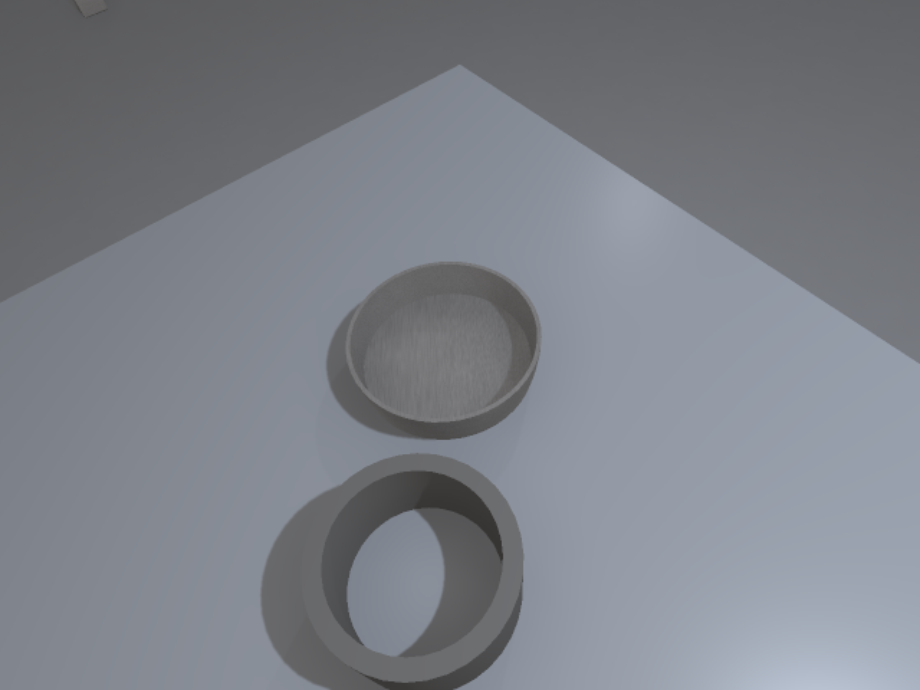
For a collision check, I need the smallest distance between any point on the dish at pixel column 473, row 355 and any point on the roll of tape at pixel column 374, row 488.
Roughly 2.7 centimeters.
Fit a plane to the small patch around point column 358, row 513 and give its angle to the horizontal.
Roughly 90°.
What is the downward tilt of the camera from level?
Roughly 55°.
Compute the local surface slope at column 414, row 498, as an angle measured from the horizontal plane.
Roughly 90°.
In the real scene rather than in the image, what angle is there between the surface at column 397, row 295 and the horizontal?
Roughly 83°.
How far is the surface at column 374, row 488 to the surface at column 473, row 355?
Roughly 11.4 centimeters.
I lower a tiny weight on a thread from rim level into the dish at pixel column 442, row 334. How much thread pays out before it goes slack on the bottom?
Roughly 2.5 centimeters.
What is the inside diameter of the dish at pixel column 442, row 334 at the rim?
Roughly 10.5 centimeters.
